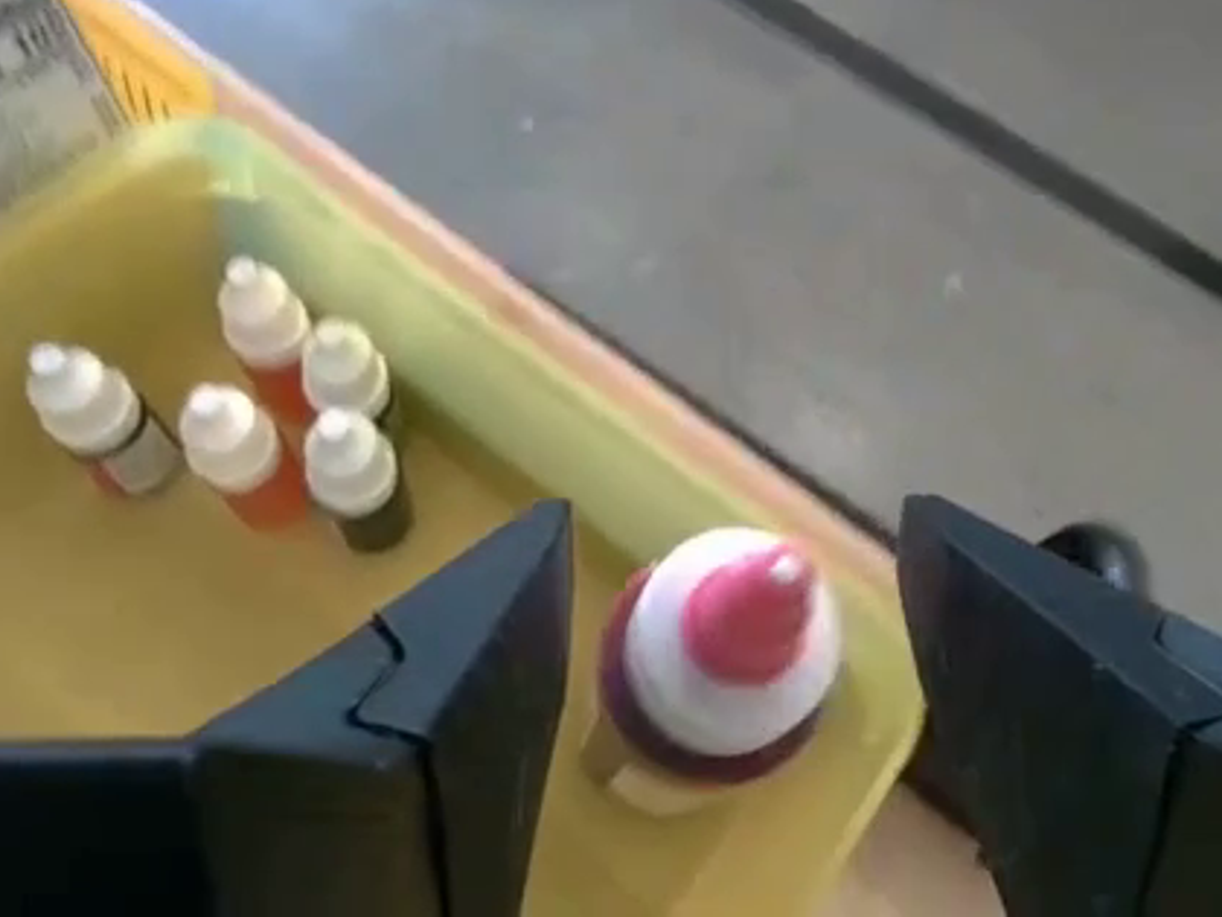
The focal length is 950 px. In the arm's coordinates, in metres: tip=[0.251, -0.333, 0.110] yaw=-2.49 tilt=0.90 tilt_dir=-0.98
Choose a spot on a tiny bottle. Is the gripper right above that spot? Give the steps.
Tiny bottle: at (100, 420)
Spot straight below the gripper: (757, 547)
Offset right in the image: about -0.120 m
Offset up in the image: about 0.052 m
Image right, in the arm's axes = (cos(yaw), sin(yaw)) = (cos(-2.49), sin(-2.49)) = (-0.795, -0.606)
Image up, in the arm's axes = (-sin(yaw), cos(yaw)) = (0.606, -0.795)
Move = offset right * image right + offset up * image up = -0.120 * (-0.795, -0.606) + 0.052 * (0.606, -0.795) = (0.127, 0.031) m
Target = tip + move = (0.251, -0.333) + (0.127, 0.031) = (0.378, -0.302) m
Distance to move = sqrt(0.127^2 + 0.031^2) = 0.131 m
Lined up (within 0.02 m)? 0.131 >= 0.02, so no
